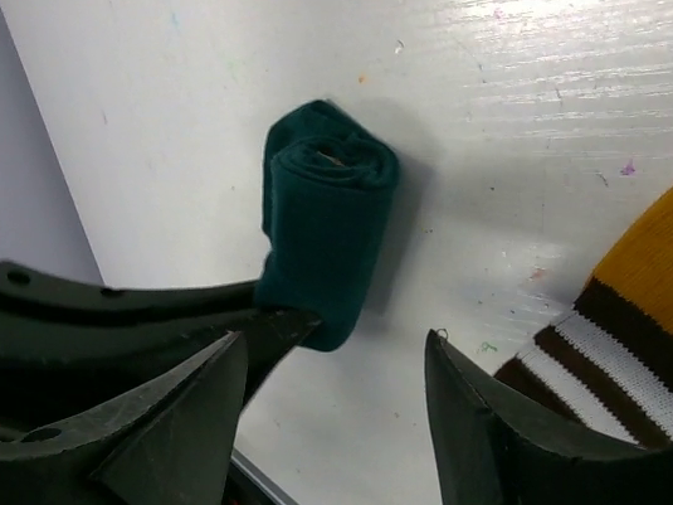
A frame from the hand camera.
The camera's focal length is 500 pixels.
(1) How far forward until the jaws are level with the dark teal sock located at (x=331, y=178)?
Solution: 5.5 cm
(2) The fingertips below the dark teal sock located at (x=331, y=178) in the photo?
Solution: yes
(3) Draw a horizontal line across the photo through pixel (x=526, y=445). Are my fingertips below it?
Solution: no
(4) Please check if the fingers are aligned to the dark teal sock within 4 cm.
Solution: yes
